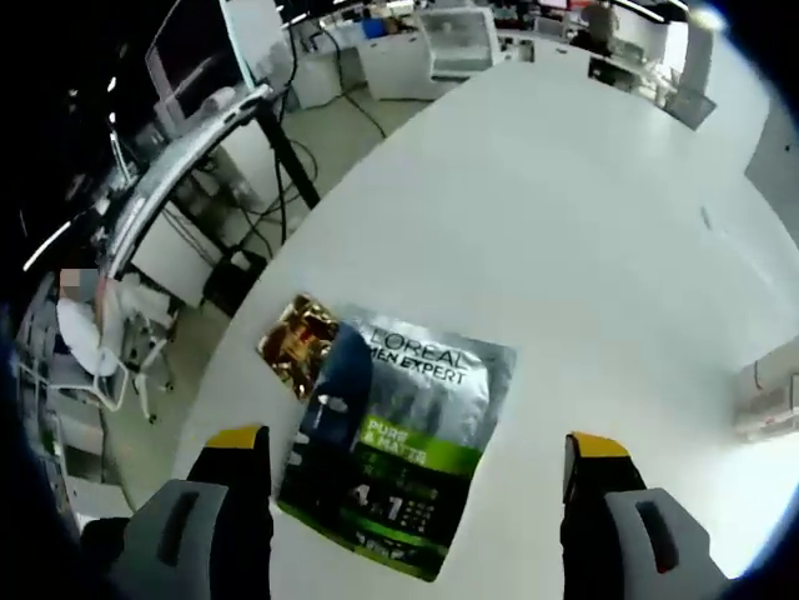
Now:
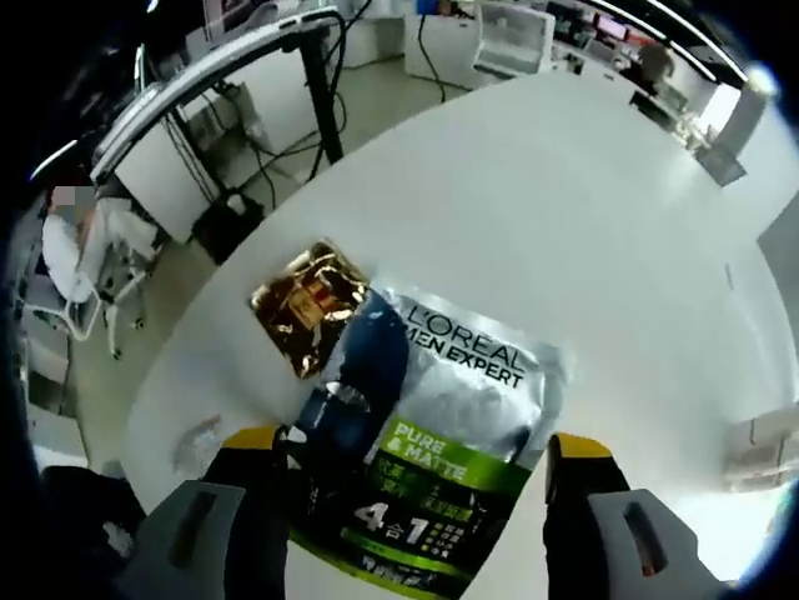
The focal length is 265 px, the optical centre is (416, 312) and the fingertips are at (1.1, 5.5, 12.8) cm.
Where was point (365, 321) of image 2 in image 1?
[339, 348]
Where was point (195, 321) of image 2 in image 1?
[216, 375]
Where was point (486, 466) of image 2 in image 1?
[442, 450]
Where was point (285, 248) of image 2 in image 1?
[275, 303]
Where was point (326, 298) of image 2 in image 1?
[309, 337]
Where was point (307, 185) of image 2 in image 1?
[285, 245]
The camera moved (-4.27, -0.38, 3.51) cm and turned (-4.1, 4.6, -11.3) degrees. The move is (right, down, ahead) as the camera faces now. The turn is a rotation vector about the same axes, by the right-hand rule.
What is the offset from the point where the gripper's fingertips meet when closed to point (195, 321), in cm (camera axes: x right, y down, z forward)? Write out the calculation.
Same point in image 1: (216, 375)
Lens distortion: too large to triangulate
Estimated depth ≈ 13.4 cm
Right of the camera ≈ -15.0 cm
Down from the camera ≈ 0.6 cm
Offset = (right, down, depth) − fingertips = (-15.0, 0.6, 13.4) − (1.1, 5.5, 12.8) = (-16.1, -4.9, 0.6) cm
Between the fingers? no
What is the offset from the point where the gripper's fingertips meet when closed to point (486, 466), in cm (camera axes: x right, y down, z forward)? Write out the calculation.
Same point in image 1: (442, 450)
Lens distortion: too large to triangulate
Estimated depth ≈ 10.5 cm
Right of the camera ≈ 3.2 cm
Down from the camera ≈ 7.1 cm
Offset = (right, down, depth) − fingertips = (3.2, 7.1, 10.5) − (1.1, 5.5, 12.8) = (2.1, 1.6, -2.3) cm
Between the fingers? maybe
